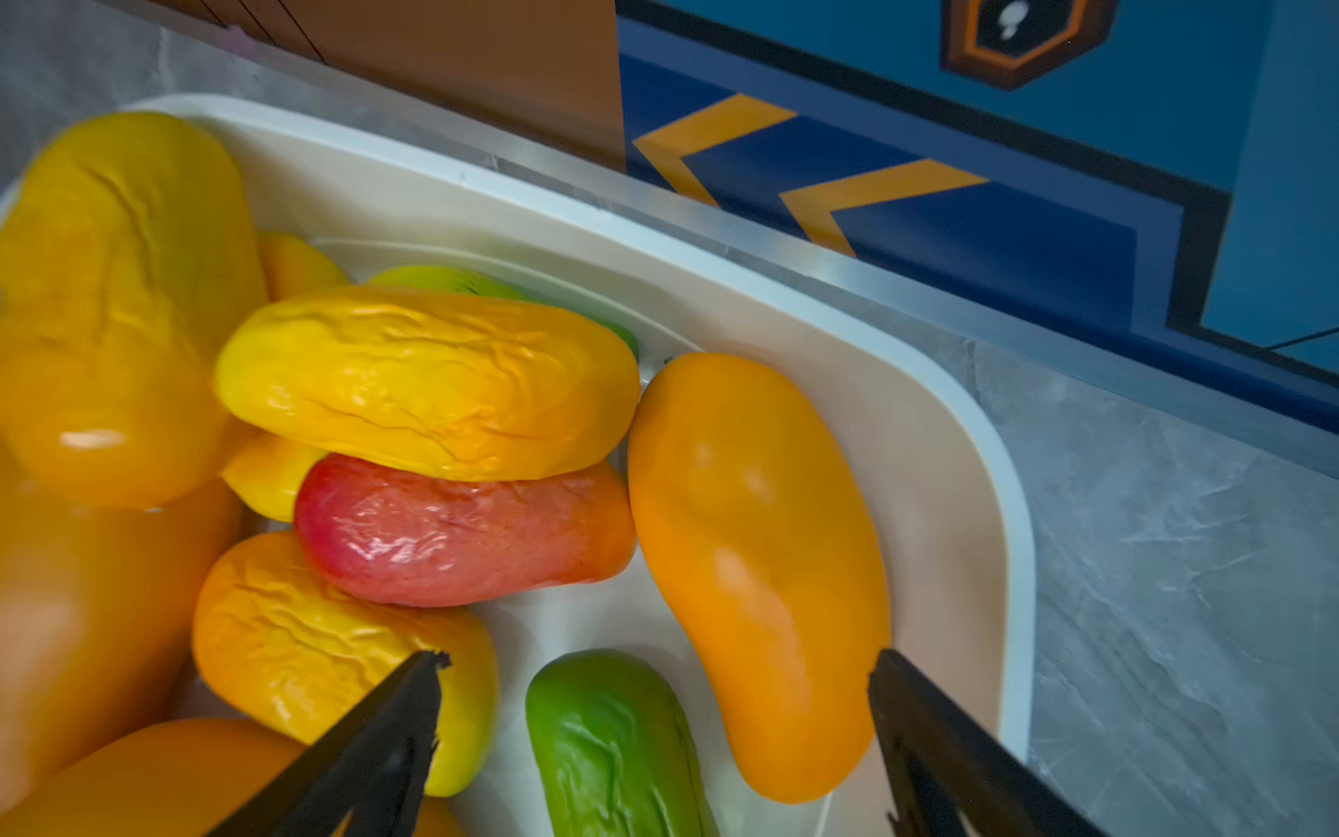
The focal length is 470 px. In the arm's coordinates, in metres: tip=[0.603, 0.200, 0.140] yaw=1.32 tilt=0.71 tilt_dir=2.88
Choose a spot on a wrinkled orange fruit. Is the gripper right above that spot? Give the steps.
Wrinkled orange fruit: at (326, 637)
Where the gripper would land: (654, 602)
Error right in the picture: about -0.111 m
Error up in the picture: about -0.006 m
Picture right, in the arm's axes = (cos(yaw), sin(yaw)) = (cos(1.32), sin(1.32)) = (0.248, 0.969)
Picture up, in the arm's axes = (-sin(yaw), cos(yaw)) = (-0.969, 0.248)
Move = error right * picture right + error up * picture up = -0.111 * (0.248, 0.969) + (-0.006) * (-0.969, 0.248) = (-0.022, -0.109) m
Target = tip + move = (0.603, 0.200) + (-0.022, -0.109) = (0.581, 0.091) m
Distance to move = sqrt((-0.022)^2 + (-0.109)^2) = 0.111 m
Lined up (within 0.02 m)? 0.111 >= 0.02, so no
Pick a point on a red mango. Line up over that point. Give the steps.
Red mango: at (464, 533)
Where the gripper would land: (654, 602)
Error right in the picture: about -0.063 m
Error up in the picture: about 0.026 m
Picture right, in the arm's axes = (cos(yaw), sin(yaw)) = (cos(1.32), sin(1.32)) = (0.248, 0.969)
Picture up, in the arm's axes = (-sin(yaw), cos(yaw)) = (-0.969, 0.248)
Move = error right * picture right + error up * picture up = -0.063 * (0.248, 0.969) + 0.026 * (-0.969, 0.248) = (-0.041, -0.055) m
Target = tip + move = (0.603, 0.200) + (-0.041, -0.055) = (0.562, 0.145) m
Distance to move = sqrt((-0.041)^2 + (-0.055)^2) = 0.069 m
Lined up already (within 0.02 m)? 0.069 >= 0.02, so no
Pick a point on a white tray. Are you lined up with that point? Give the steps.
White tray: at (941, 506)
Where the gripper would land: (654, 602)
Error right in the picture: about 0.100 m
Error up in the picture: about 0.036 m
Picture right, in the arm's axes = (cos(yaw), sin(yaw)) = (cos(1.32), sin(1.32)) = (0.248, 0.969)
Picture up, in the arm's axes = (-sin(yaw), cos(yaw)) = (-0.969, 0.248)
Move = error right * picture right + error up * picture up = 0.100 * (0.248, 0.969) + 0.036 * (-0.969, 0.248) = (-0.010, 0.106) m
Target = tip + move = (0.603, 0.200) + (-0.010, 0.106) = (0.593, 0.306) m
Distance to move = sqrt((-0.010)^2 + 0.106^2) = 0.106 m
Lined up (within 0.02 m)? 0.106 >= 0.02, so no
